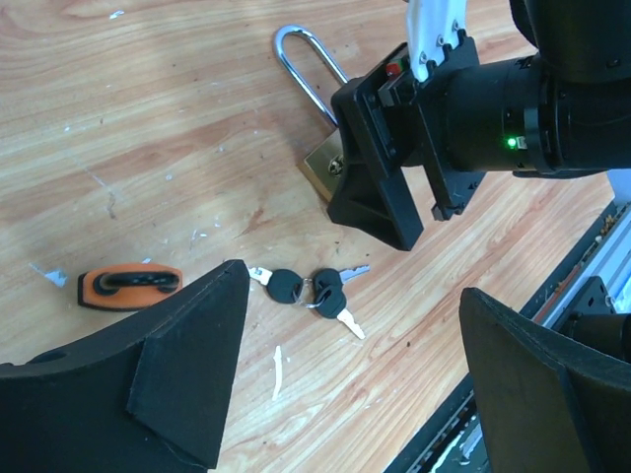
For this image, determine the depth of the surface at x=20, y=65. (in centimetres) 23.9 cm
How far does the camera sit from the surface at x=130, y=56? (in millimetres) 268 mm
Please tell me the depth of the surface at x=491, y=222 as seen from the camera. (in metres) 0.416 m
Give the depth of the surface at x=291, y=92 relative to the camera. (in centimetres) 32.2 cm
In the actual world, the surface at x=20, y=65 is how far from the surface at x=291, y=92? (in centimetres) 16.2 cm
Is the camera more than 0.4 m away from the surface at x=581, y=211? yes
